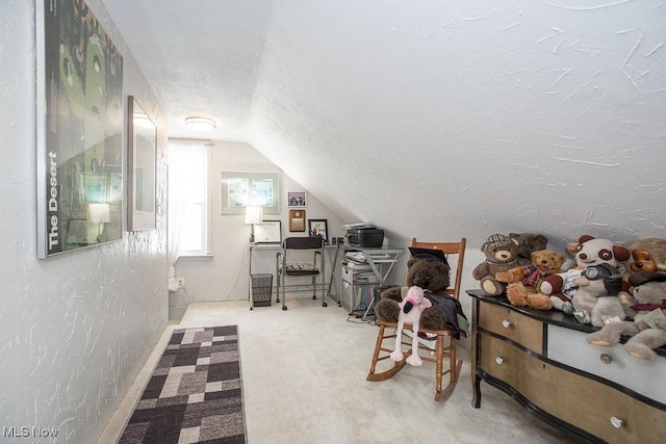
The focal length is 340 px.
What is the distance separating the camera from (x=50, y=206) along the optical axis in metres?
1.12

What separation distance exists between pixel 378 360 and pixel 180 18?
2.33m

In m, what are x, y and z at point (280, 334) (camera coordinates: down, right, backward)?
(1.05, -0.49, -3.15)

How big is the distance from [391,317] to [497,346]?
2.05 feet

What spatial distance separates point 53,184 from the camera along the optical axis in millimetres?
1133

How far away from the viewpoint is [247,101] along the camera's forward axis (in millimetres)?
3084

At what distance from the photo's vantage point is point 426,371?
7.70ft

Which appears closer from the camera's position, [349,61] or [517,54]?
[517,54]

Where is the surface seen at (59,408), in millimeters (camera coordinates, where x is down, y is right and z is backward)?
(690, -1012, -1254)

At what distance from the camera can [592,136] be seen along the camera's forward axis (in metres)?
1.09

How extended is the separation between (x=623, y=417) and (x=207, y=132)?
14.2 ft

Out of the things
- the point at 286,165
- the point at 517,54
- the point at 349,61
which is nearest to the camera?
the point at 517,54

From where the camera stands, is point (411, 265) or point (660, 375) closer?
point (660, 375)

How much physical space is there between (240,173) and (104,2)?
294cm

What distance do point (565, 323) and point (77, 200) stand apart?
1974 mm

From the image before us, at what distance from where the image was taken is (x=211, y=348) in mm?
2814

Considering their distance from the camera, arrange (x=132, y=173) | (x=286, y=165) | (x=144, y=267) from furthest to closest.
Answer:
(x=286, y=165), (x=144, y=267), (x=132, y=173)

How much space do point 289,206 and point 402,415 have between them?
337cm

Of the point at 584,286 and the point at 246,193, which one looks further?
the point at 246,193

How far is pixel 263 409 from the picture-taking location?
1.88 metres

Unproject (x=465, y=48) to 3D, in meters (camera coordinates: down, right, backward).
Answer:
(-0.57, 0.43, -1.10)

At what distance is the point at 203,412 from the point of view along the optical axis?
1871mm

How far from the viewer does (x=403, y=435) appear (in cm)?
164
